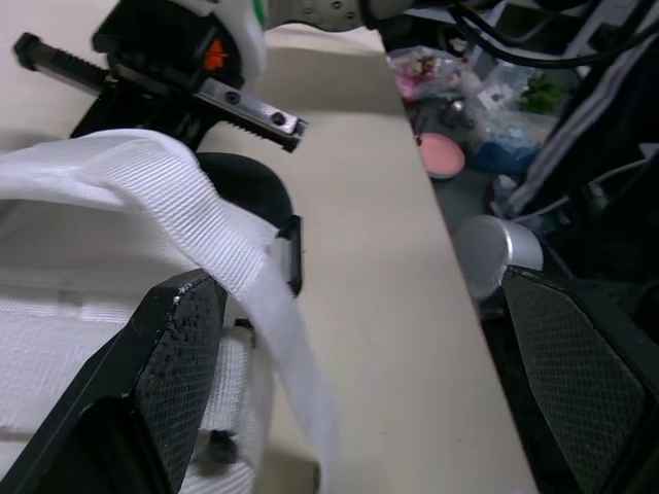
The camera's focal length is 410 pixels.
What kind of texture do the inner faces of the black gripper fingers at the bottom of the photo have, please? A fine grid-like texture
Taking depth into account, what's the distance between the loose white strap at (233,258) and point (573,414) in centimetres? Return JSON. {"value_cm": 7.3}
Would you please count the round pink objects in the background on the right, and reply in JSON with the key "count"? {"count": 1}
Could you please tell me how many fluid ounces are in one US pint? There are 16 US fluid ounces in one US pint.
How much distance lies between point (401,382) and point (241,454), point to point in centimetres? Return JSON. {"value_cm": 9.3}
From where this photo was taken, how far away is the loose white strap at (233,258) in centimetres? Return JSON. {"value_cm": 9.0}
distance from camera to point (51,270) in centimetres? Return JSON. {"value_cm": 10.5}
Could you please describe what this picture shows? A close-up wrist-camera view shows black textured gripper fingers near a white fabric item with a strap on a pale tabletop, with another robotic gripper at the top and assorted items in the background on the right.
